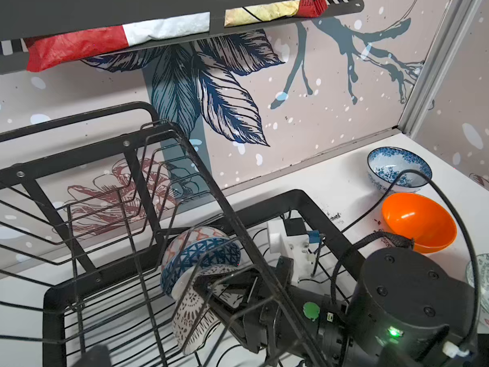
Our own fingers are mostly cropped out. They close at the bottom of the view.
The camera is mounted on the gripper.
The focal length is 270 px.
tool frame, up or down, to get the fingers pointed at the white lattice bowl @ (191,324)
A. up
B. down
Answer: B.
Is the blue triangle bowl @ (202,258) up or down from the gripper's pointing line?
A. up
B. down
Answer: B.
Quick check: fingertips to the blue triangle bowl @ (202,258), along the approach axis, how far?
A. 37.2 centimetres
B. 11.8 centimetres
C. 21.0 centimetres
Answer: C.
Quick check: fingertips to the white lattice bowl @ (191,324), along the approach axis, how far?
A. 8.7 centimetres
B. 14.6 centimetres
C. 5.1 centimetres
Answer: B.
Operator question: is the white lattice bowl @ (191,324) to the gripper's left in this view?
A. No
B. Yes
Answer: B.
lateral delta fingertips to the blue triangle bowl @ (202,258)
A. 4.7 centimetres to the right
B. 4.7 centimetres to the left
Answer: B.
